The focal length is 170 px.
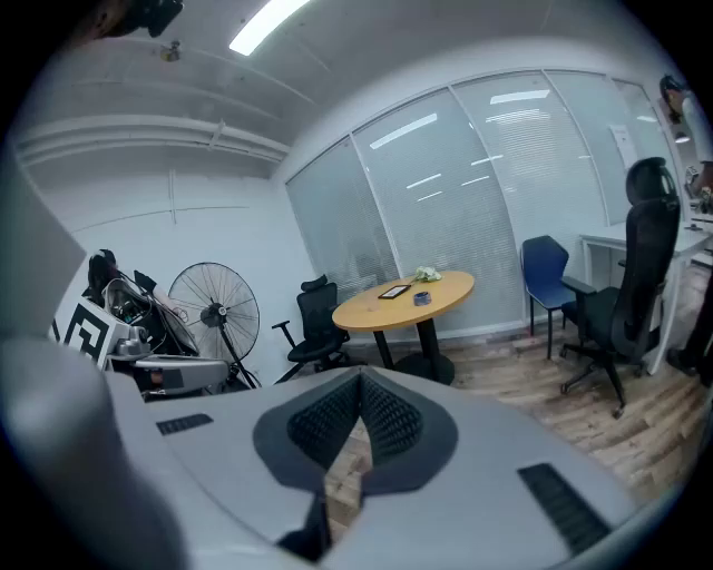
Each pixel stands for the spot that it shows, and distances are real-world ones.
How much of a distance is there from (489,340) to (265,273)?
2.441 metres

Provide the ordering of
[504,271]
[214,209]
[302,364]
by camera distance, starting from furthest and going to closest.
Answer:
[302,364]
[214,209]
[504,271]

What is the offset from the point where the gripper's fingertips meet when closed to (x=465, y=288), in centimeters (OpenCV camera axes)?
(56.0, -4.1, 69.4)

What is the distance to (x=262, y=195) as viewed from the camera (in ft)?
6.153

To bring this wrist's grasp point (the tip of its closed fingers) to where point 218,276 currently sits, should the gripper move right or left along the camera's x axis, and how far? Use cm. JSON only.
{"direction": "left", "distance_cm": 110.4}

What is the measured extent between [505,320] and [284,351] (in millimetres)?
2385

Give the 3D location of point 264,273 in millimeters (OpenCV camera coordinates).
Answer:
(-1096, -154, 1784)

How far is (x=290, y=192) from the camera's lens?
199.4cm

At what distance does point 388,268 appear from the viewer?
172.5 centimetres

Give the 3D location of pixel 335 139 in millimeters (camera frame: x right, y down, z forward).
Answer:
(-261, -1608, 1484)

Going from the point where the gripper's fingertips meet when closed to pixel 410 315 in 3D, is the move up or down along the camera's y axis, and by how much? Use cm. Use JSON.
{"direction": "down", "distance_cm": 7.8}

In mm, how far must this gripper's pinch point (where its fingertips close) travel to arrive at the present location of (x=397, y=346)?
1864

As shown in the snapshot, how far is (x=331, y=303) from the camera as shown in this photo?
74.06 inches

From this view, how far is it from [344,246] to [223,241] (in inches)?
52.98

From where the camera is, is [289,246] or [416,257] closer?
[416,257]

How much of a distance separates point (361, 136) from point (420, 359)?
229.1cm

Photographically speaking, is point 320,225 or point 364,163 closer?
point 364,163

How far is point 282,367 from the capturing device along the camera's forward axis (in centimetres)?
175.9

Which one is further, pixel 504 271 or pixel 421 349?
pixel 421 349

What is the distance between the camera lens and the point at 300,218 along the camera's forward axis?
6.715ft

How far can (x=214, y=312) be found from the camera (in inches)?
41.25

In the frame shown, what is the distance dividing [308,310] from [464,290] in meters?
1.627

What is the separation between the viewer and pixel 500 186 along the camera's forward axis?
1023 mm

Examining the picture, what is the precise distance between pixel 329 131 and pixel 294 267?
5.610ft

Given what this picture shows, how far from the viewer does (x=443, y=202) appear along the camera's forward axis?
1.290 meters

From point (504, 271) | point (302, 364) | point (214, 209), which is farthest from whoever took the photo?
point (302, 364)

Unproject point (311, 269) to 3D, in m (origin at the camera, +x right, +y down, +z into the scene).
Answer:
(-0.644, -0.222, 2.180)
